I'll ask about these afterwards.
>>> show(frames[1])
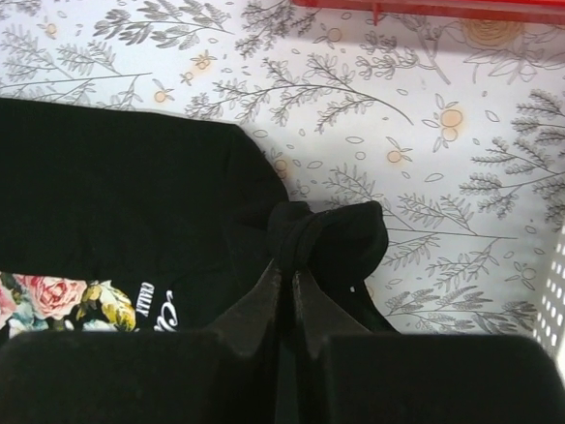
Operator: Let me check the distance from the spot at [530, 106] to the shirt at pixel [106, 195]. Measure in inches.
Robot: about 12.0in
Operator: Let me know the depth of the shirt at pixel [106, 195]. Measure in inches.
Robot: about 12.0in
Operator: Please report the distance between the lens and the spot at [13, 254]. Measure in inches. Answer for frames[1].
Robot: about 13.1in
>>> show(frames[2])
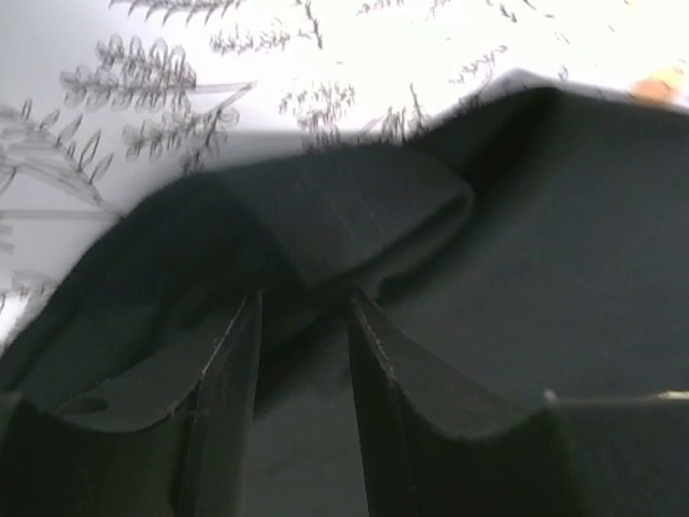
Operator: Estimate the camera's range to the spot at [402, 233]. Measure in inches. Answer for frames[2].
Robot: about 5.9in
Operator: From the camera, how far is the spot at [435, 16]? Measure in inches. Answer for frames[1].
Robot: about 9.2in
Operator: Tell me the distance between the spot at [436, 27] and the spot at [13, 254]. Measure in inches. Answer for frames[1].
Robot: about 14.8in
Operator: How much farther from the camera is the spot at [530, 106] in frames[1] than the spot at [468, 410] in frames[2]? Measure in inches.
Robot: 6.0in
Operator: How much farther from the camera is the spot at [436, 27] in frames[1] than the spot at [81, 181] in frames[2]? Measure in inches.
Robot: 4.6in
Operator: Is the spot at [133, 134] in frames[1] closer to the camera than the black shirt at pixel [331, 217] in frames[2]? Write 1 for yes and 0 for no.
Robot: 0
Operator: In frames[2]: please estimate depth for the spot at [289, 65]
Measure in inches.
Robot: about 4.7in
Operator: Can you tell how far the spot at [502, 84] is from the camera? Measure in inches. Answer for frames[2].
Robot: about 5.8in
